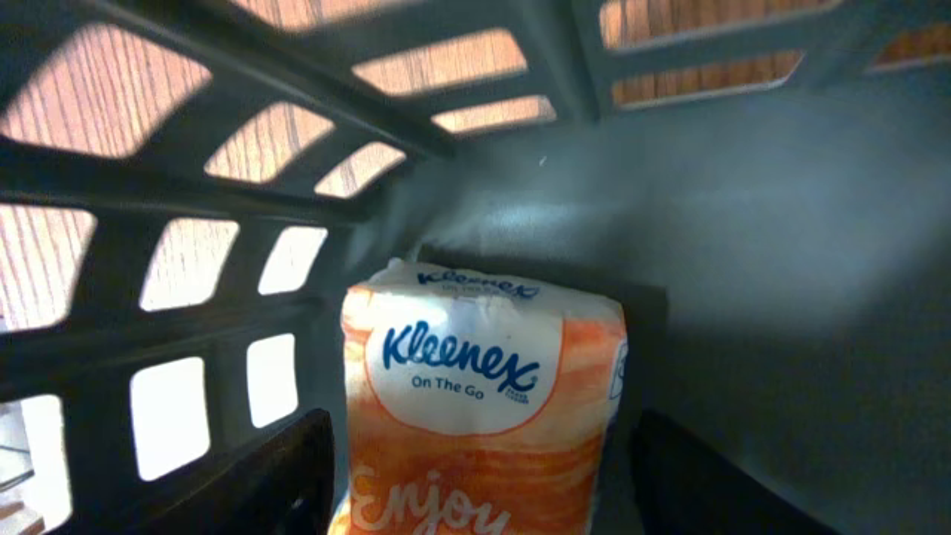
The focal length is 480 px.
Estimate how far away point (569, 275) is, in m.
0.11
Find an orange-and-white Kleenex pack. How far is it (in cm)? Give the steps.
Pixel: (486, 354)
Edge pixels: (346, 396), (615, 411)
Size in the image = sqrt((615 - 346)^2 + (411 - 396)^2) = 269 px
True size: about 5.0 cm
Distance = focal length * true size / size in the image = 480 * 5.0 / 269 = 8.9 cm
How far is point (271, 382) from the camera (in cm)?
10.4
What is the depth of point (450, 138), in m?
0.10
